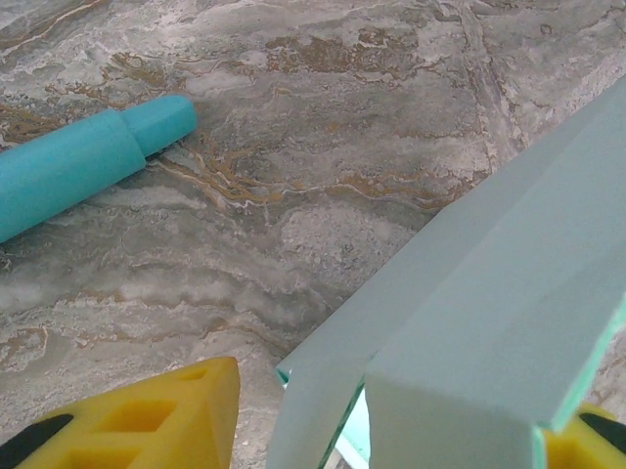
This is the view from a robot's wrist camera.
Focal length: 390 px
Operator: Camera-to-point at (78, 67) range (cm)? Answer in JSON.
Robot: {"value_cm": 20.9}
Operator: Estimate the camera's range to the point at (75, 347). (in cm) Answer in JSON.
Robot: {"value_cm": 17.9}
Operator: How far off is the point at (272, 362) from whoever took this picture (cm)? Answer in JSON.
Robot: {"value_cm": 20.4}
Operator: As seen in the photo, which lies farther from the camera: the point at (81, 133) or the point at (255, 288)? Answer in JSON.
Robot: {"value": "point at (255, 288)"}
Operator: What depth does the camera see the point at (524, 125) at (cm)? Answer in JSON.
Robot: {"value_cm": 30.0}
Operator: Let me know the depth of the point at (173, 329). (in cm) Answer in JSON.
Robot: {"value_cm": 19.3}
